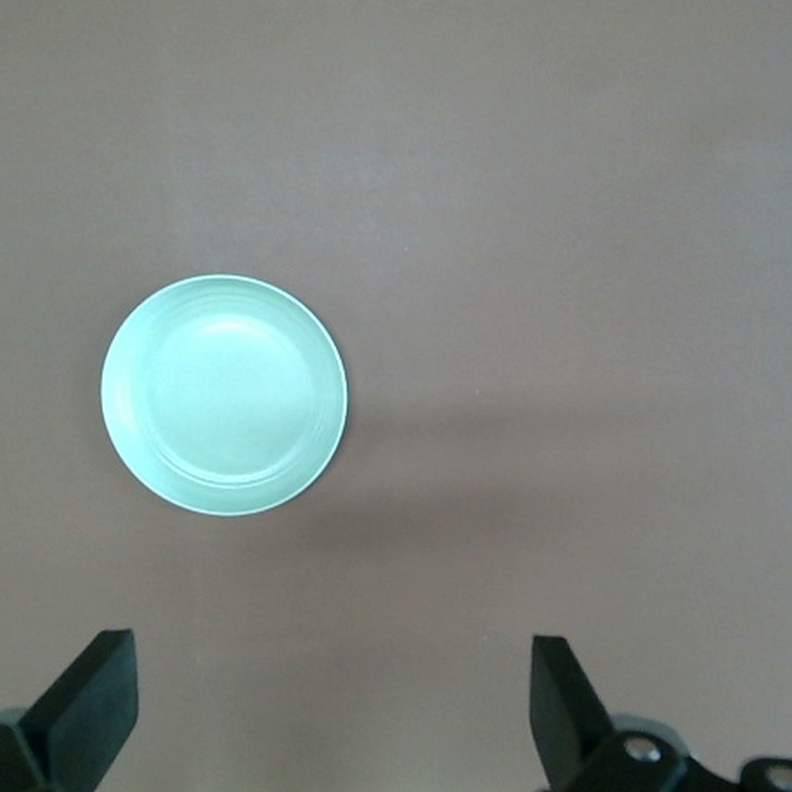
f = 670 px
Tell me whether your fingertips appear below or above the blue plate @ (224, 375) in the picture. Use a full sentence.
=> The fingertips appear below the blue plate @ (224, 375) in the picture.
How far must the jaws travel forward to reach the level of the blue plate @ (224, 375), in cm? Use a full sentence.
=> In the pointing direction, the distance still to close between the jaws and the blue plate @ (224, 375) is 40.8 centimetres.
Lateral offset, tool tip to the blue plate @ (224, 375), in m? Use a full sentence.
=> The horizontal offset in the image from the tool tip to the blue plate @ (224, 375) is 0.119 metres to the left.
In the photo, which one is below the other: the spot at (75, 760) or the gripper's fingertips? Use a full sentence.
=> The spot at (75, 760) appears below the gripper's fingertips in the photo.
